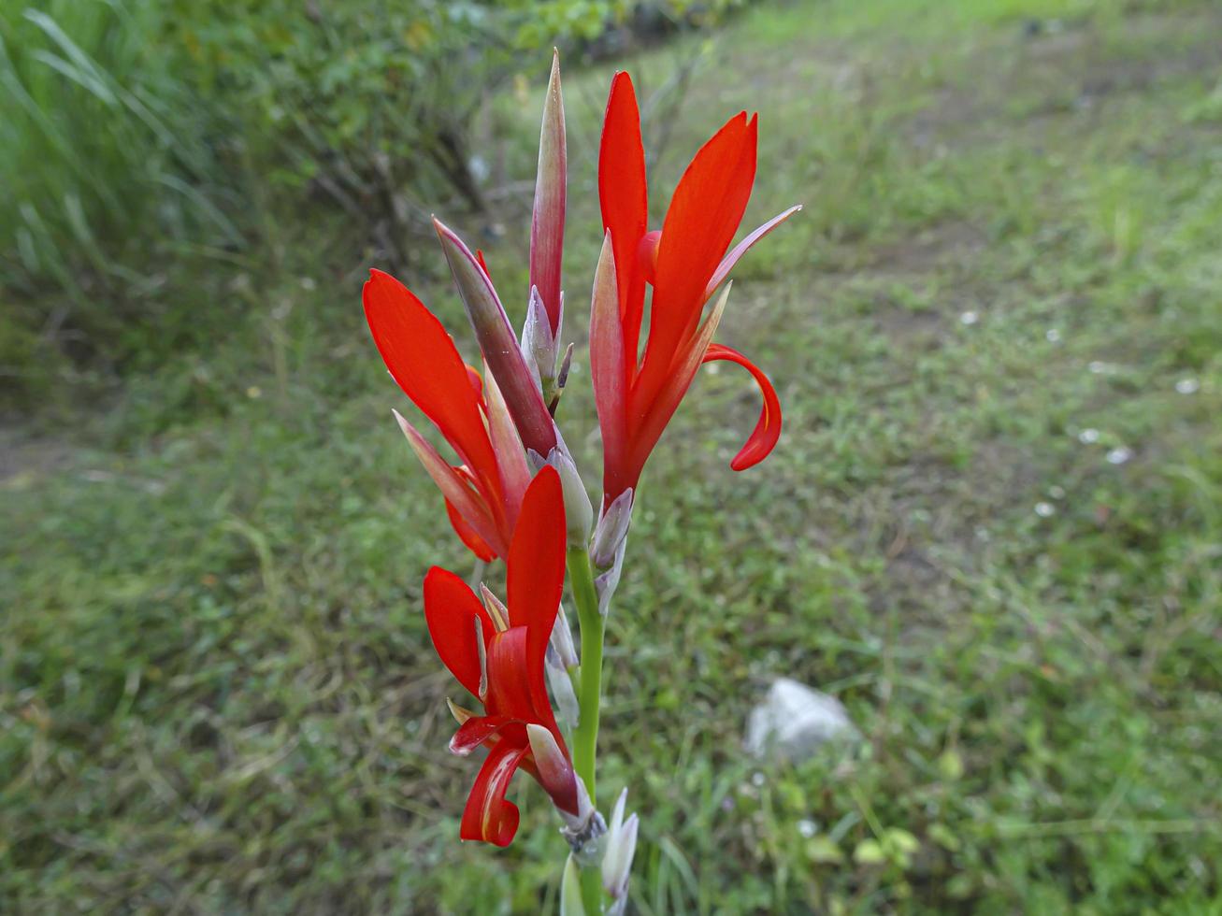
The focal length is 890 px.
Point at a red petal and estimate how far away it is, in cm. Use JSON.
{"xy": [624, 202], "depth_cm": 15.3}
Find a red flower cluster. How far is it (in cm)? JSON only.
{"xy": [528, 433], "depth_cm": 15.8}
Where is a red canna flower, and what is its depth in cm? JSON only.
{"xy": [671, 281], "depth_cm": 15.2}
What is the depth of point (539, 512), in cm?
13.8
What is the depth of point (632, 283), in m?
0.158
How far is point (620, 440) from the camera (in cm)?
16.6
